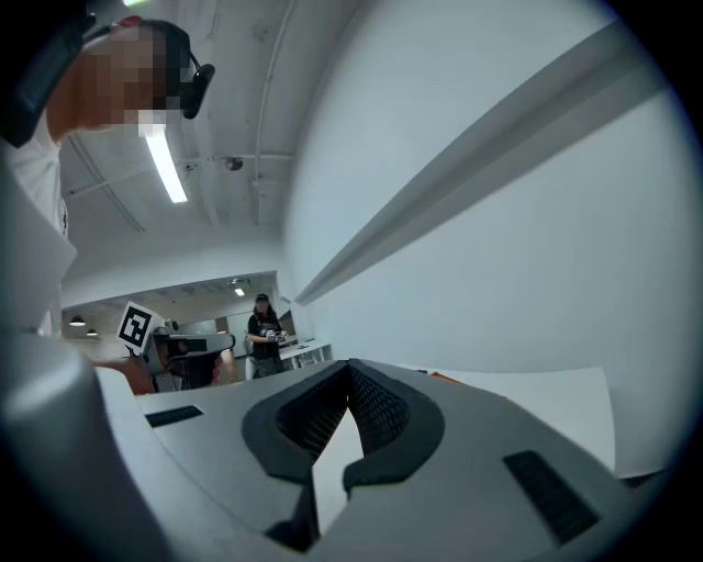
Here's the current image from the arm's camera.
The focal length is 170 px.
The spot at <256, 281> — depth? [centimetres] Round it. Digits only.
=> 458
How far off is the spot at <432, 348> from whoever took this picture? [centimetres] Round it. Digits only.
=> 76
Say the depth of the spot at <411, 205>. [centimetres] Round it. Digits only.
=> 73
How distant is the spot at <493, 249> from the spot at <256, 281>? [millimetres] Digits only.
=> 5260
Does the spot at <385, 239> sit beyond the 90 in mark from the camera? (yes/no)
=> No.
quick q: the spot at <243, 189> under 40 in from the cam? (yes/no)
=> No.
